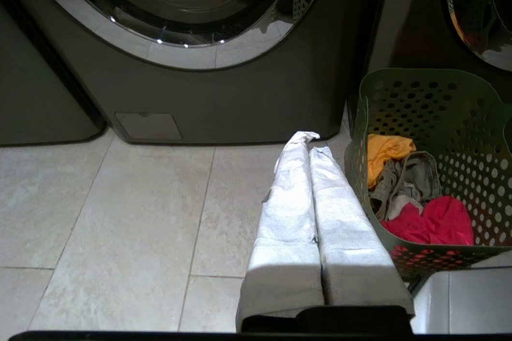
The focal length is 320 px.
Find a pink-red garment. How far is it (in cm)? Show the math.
Pixel: (441, 226)
Endpoints: (394, 218), (470, 221)
Size in pixels = √((470 − 394)² + (221 − 218)²) = 76 px
Real size ≈ 15.3 cm
Depth = focal length × real size / size in pixels = 320 × 15.3 / 76 = 64.4 cm
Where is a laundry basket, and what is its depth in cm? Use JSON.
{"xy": [439, 107], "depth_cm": 73.7}
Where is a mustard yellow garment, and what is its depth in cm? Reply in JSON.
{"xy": [387, 147], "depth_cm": 77.9}
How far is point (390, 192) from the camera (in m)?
0.74
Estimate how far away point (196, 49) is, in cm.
65.6
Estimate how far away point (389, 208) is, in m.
0.73
